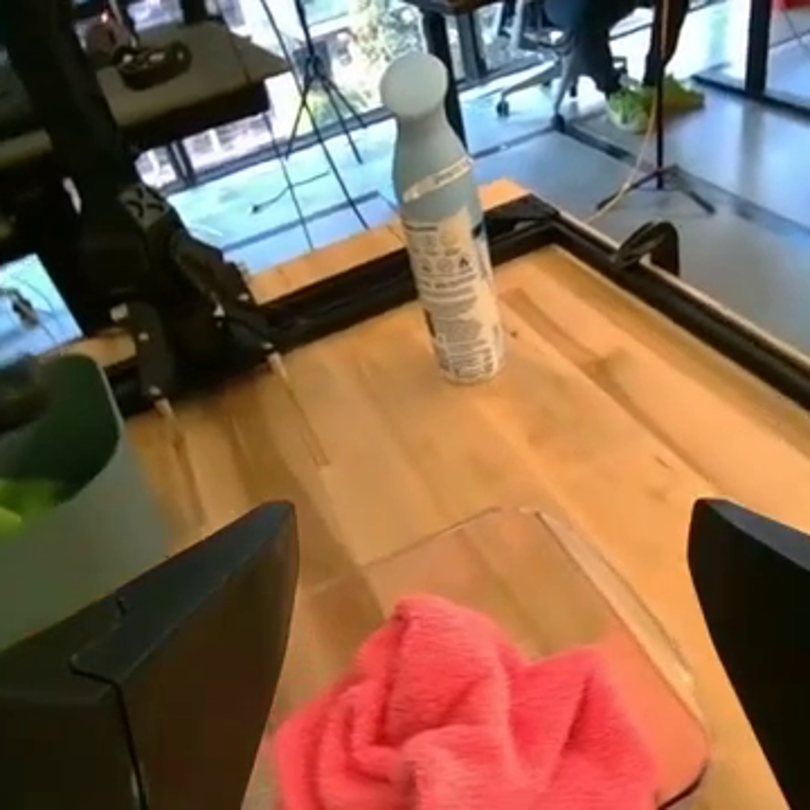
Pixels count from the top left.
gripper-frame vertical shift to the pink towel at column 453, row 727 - 16 cm down
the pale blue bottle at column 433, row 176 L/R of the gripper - left
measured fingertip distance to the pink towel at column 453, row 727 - 20 cm
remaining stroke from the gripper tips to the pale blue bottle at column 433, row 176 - 42 cm
